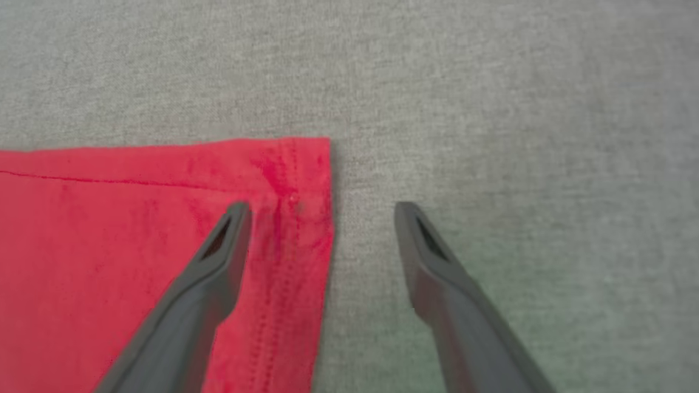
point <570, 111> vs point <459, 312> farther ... Point <570, 111>.
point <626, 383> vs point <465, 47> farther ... Point <465, 47>.
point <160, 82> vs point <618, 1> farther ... Point <160, 82>.
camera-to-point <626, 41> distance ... 12 centimetres.
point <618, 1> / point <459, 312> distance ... 13 centimetres.
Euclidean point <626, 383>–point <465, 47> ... 11 centimetres.
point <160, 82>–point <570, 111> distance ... 16 centimetres.
